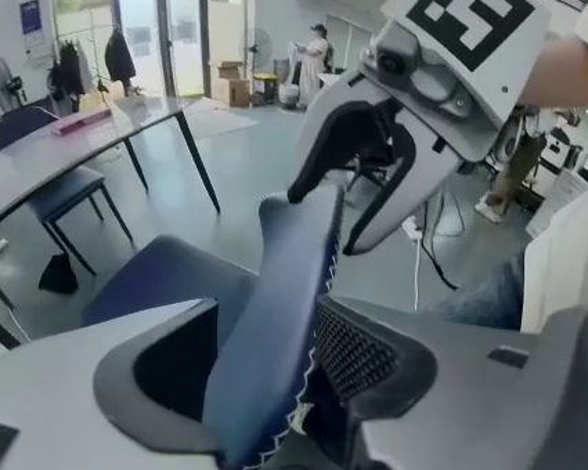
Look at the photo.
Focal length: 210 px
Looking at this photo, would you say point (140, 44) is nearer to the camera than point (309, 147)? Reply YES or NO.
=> NO
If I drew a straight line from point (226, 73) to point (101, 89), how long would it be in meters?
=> 2.29
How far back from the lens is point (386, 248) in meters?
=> 1.37
